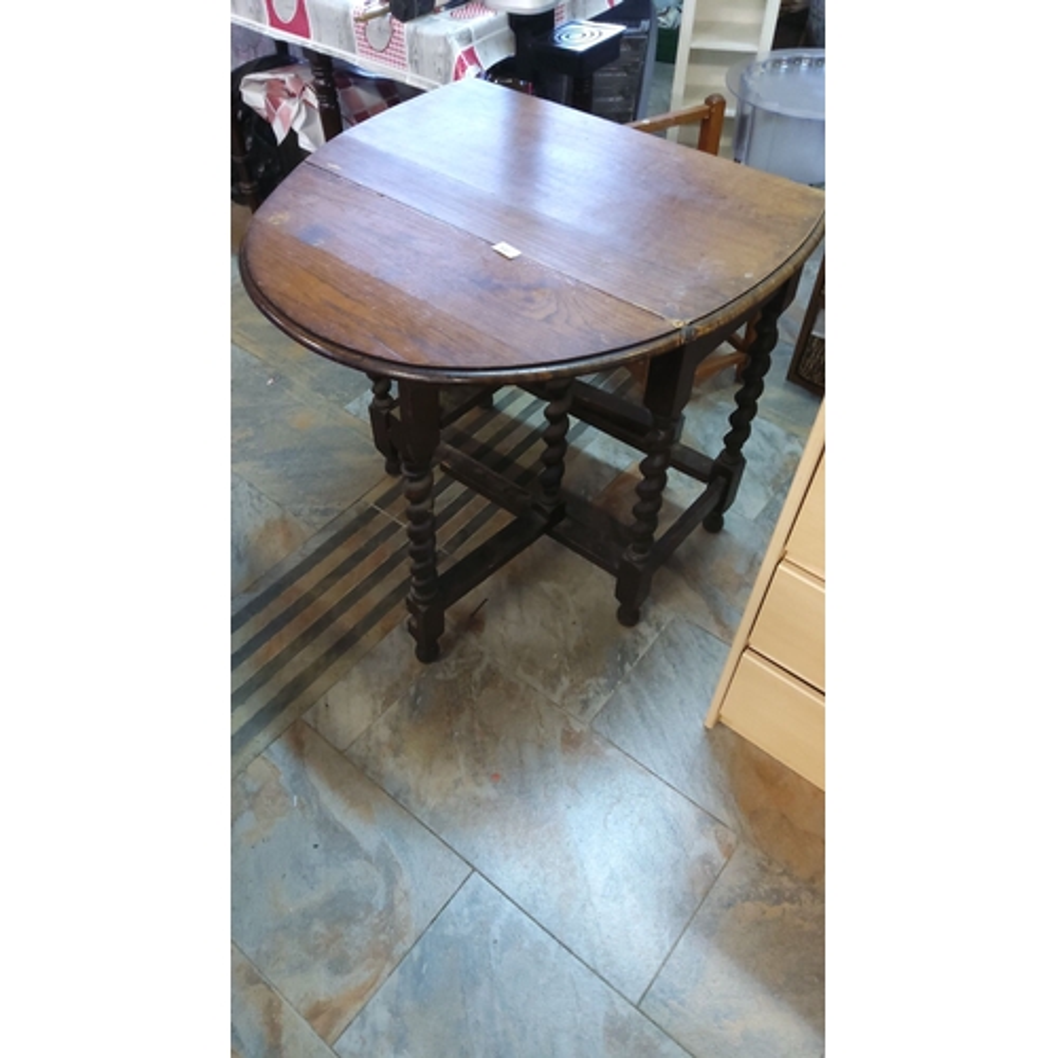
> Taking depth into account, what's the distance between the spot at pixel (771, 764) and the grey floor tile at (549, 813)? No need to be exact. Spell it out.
Thirty-eight centimetres
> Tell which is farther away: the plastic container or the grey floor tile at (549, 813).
The plastic container
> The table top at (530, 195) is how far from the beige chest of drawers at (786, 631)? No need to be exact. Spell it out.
Seventy-five centimetres
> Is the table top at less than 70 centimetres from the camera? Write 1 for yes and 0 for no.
0
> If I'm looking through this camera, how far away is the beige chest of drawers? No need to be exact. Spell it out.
One hundred sixty-one centimetres
